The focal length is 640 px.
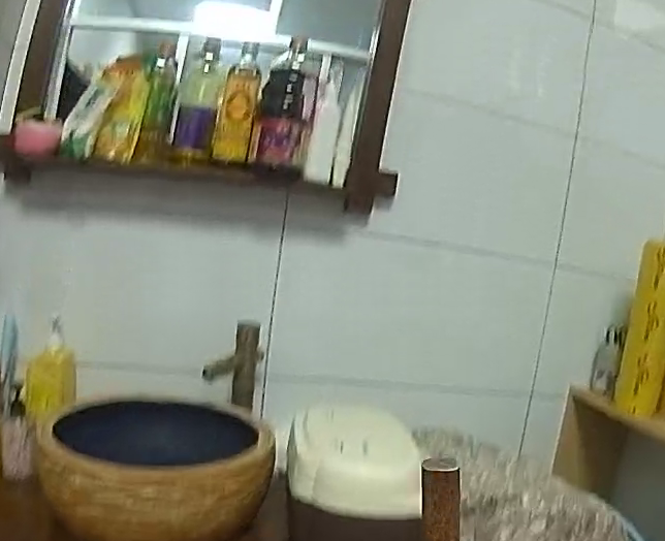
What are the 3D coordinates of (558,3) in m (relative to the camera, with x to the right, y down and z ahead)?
(0.471, -0.626, 1.284)

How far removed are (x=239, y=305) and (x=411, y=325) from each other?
35.0cm

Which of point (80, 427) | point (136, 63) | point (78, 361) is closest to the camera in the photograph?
point (80, 427)

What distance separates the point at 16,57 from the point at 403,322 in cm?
95.5

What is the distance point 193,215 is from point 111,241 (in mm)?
163

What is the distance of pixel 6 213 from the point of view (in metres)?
1.102

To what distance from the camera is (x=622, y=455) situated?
1.385 m

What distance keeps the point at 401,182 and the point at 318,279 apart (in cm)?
25.1

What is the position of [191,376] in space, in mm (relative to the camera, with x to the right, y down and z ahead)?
(-275, 195, 1197)

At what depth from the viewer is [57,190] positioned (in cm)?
112.2

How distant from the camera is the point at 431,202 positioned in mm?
1268

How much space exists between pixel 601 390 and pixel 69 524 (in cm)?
112.1

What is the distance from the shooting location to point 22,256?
3.656 feet

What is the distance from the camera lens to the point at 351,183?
46.07 inches

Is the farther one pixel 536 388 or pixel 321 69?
pixel 536 388

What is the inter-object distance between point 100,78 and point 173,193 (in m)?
0.263

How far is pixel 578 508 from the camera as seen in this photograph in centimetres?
88.7

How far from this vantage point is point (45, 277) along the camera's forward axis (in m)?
1.127

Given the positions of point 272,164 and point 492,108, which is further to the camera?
point 492,108

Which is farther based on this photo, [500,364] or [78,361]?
[500,364]

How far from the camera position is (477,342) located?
1.311 meters

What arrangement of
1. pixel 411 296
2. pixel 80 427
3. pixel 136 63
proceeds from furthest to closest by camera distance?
pixel 411 296 → pixel 136 63 → pixel 80 427

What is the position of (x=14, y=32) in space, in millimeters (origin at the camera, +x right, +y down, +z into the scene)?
(-619, -482, 1056)
